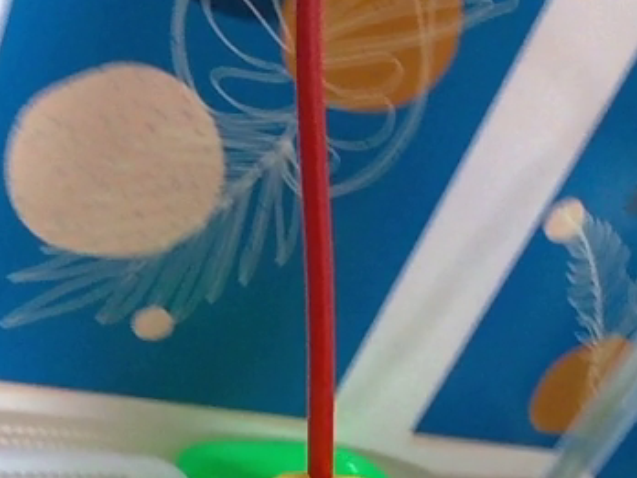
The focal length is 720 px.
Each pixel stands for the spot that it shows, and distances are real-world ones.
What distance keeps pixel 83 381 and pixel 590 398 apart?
647mm

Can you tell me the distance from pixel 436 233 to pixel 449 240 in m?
0.019

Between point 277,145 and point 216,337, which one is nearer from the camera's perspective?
point 277,145

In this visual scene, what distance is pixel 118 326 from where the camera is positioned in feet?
2.138

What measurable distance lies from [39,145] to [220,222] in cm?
16.4

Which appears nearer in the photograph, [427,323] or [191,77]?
[191,77]

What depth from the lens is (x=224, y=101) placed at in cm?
58.4

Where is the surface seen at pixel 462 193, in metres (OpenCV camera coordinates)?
(0.141, -0.045, 0.711)

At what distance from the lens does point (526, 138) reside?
2.315 feet

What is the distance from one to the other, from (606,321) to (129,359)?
57.0 cm

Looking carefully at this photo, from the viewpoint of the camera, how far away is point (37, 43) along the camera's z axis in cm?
51.4

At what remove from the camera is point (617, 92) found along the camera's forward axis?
0.717 m

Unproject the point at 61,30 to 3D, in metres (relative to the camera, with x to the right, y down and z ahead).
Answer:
(-0.185, -0.150, 0.515)

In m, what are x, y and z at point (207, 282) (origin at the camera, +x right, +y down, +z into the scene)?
(-0.102, 0.040, 0.661)

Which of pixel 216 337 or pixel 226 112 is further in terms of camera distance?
pixel 216 337

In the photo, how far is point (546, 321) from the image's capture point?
0.843 m

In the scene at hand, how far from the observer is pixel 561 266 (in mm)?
807

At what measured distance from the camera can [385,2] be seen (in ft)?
1.937

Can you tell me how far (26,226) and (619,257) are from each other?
25.12 inches

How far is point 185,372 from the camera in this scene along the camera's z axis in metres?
0.702

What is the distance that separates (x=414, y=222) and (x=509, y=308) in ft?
0.608

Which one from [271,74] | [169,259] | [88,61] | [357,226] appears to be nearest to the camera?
[88,61]

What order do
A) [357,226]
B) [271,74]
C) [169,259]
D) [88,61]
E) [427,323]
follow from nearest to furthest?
[88,61], [271,74], [169,259], [357,226], [427,323]
